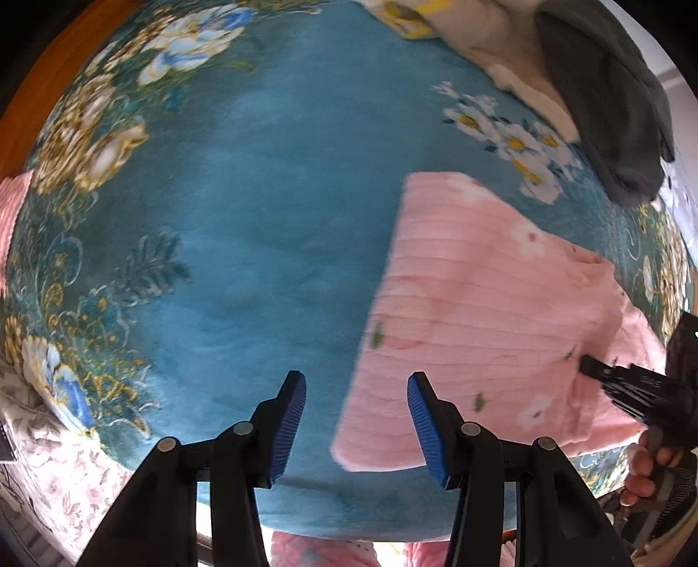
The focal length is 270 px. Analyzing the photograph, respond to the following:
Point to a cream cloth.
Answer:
(502, 52)

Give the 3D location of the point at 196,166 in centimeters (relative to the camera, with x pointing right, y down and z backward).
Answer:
(-14.7, -12.8, -20.0)

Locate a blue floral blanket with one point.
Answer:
[262,218]

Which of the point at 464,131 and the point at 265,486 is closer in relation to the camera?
the point at 265,486

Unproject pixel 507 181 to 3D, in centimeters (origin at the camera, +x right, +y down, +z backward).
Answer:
(15.7, -12.0, -21.7)

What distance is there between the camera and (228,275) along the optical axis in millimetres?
201

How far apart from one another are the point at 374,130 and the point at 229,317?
0.207m

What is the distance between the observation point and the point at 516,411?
197mm

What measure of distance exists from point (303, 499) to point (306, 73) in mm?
432

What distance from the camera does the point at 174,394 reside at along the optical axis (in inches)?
7.81

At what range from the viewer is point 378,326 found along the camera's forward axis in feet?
0.652

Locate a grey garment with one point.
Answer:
[611, 100]

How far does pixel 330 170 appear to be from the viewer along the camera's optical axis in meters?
0.207

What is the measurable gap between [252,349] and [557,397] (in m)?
0.296

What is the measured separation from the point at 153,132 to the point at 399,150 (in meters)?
0.277

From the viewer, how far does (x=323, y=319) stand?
209 millimetres

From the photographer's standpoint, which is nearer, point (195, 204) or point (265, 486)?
point (265, 486)

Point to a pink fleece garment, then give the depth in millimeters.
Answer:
(476, 314), 199 millimeters

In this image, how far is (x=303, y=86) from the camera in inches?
8.07

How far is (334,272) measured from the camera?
0.686ft

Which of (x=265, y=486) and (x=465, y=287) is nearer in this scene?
(x=265, y=486)
